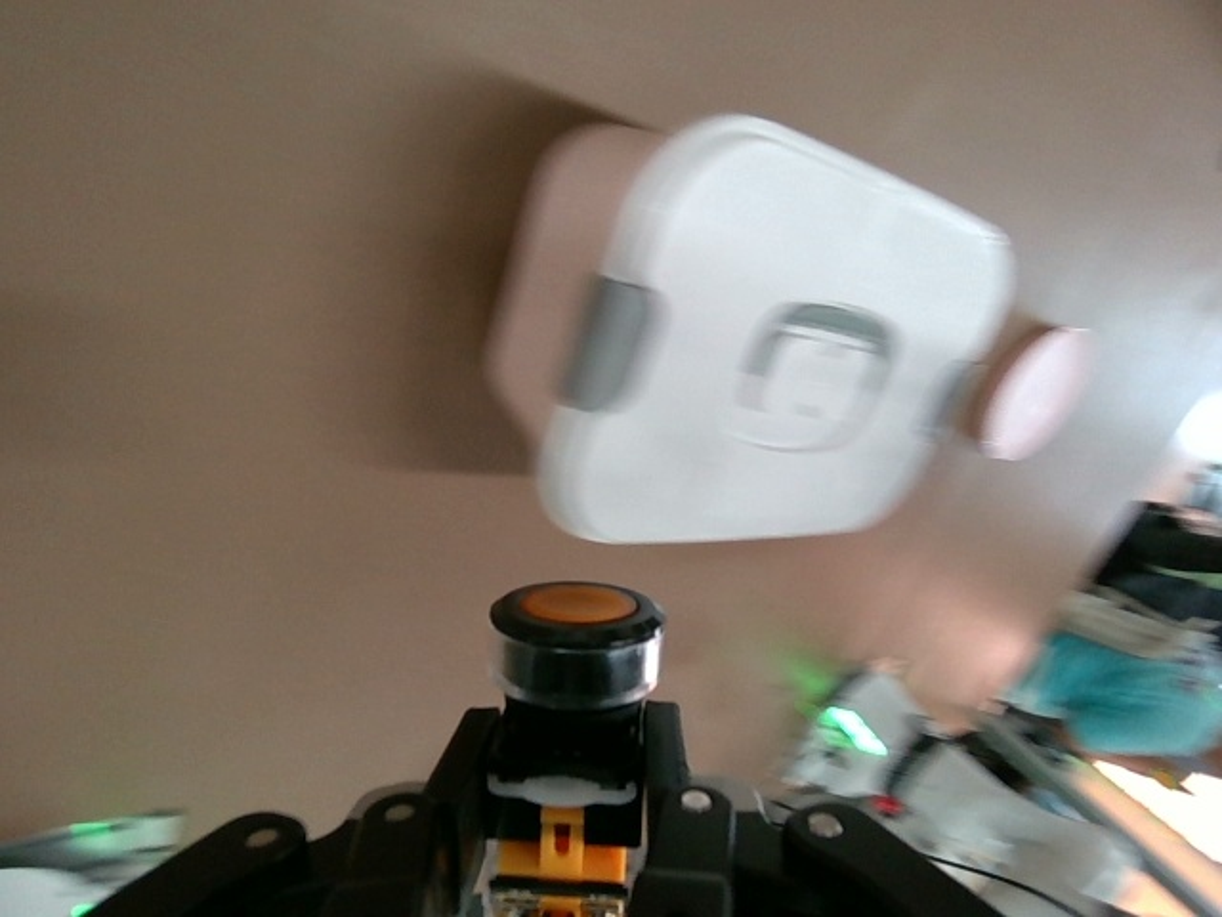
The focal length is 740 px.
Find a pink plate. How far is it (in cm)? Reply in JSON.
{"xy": [1032, 394], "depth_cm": 93.6}
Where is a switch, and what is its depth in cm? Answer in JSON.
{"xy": [573, 660], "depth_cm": 13.4}
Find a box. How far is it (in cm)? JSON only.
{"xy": [764, 383], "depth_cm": 42.7}
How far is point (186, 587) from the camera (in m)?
0.46
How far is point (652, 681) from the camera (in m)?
0.14
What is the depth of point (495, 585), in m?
0.61
